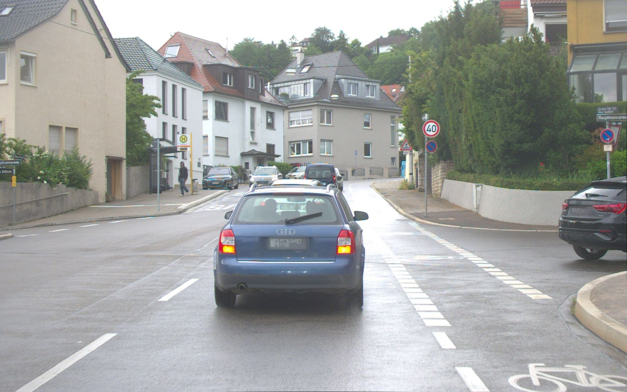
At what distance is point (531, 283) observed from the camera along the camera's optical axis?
1663 cm

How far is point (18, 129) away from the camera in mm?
47638

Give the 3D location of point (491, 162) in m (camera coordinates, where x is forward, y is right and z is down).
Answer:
(42.75, 6.89, -1.13)

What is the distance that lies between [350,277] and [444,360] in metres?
2.52

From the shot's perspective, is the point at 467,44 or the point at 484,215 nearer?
the point at 484,215

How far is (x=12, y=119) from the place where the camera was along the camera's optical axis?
47803 millimetres

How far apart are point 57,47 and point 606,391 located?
44095mm

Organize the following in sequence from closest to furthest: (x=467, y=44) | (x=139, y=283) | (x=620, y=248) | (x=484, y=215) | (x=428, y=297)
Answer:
(x=428, y=297) < (x=139, y=283) < (x=620, y=248) < (x=484, y=215) < (x=467, y=44)

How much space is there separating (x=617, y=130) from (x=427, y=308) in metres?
20.8

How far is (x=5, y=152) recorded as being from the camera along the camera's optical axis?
1750 inches

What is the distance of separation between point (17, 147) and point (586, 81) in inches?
878

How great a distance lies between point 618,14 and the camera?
3996cm

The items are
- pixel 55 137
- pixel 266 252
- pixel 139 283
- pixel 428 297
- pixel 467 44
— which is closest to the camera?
pixel 266 252

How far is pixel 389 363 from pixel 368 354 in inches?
20.5

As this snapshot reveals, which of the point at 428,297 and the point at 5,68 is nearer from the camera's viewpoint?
the point at 428,297

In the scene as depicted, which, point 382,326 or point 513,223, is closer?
point 382,326

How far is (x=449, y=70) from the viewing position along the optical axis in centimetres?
5095

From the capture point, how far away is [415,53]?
55.1 meters

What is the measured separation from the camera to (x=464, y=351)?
10.1m

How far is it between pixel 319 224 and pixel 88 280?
6.35 meters

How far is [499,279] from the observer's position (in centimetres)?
1733

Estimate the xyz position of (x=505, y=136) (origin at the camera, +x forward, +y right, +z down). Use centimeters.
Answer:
(3735, 649, -186)

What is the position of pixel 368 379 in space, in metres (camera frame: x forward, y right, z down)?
(8.68, 0.44, 1.45)
